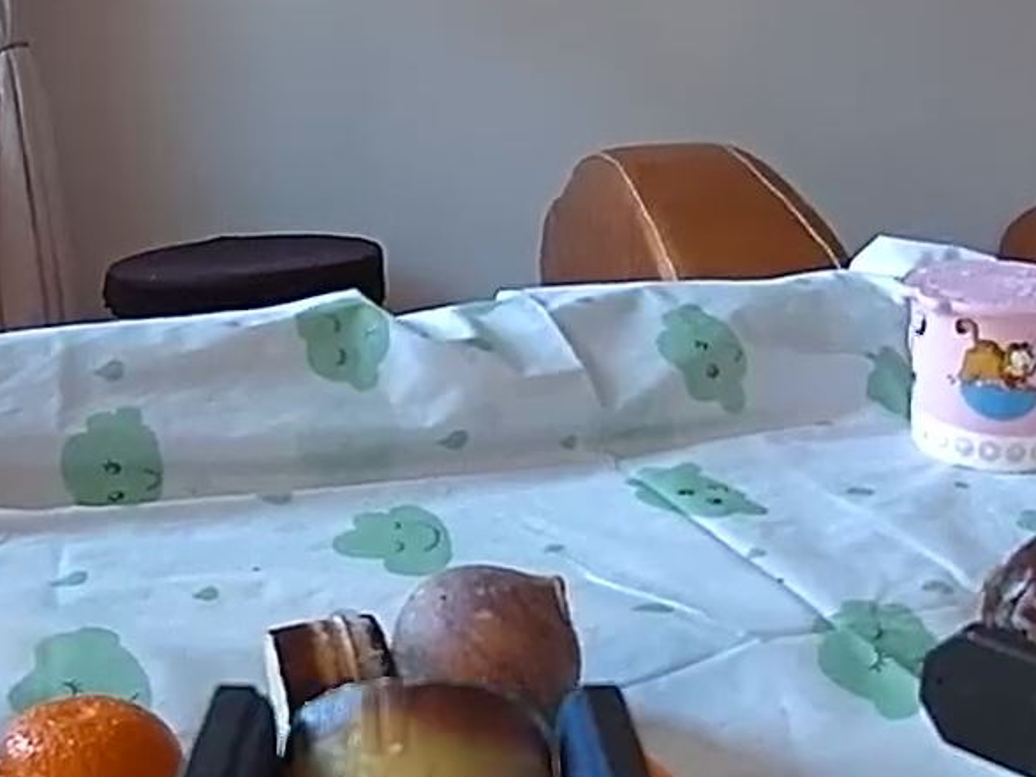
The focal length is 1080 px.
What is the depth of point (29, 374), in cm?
46.7
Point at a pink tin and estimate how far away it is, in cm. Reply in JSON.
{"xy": [998, 340], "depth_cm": 43.2}
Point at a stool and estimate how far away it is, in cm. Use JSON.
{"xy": [235, 268], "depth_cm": 214.5}
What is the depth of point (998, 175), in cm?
246.7
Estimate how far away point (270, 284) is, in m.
2.104
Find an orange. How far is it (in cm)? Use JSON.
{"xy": [69, 762], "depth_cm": 22.1}
